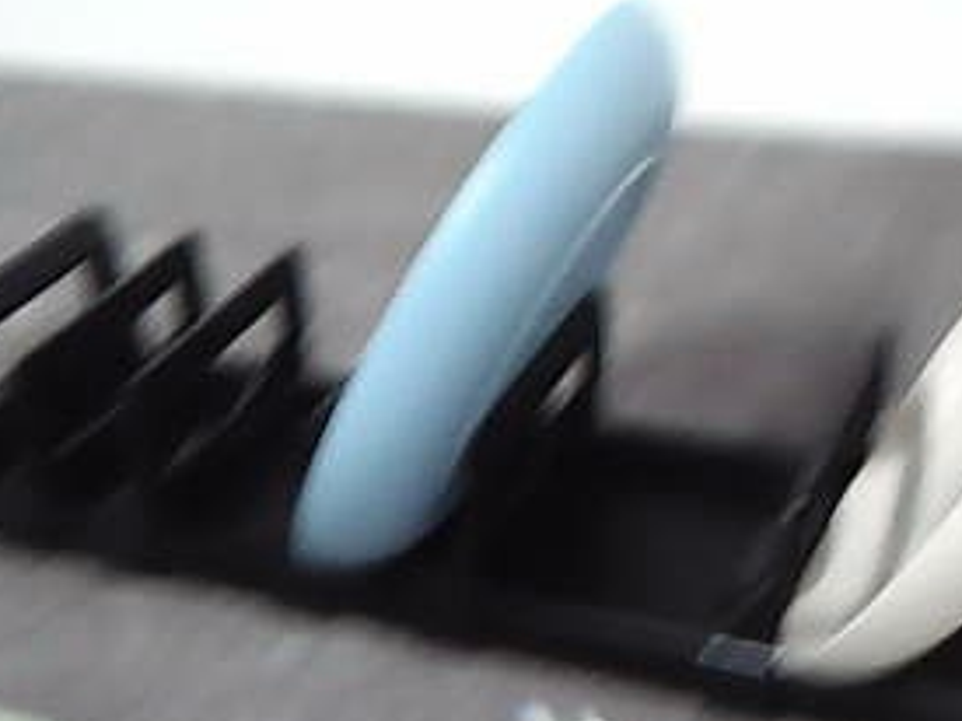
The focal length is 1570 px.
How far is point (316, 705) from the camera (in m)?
0.50
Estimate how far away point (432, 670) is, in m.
0.51
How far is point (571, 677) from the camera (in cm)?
49.8
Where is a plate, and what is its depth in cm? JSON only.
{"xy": [540, 218], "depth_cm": 40.9}
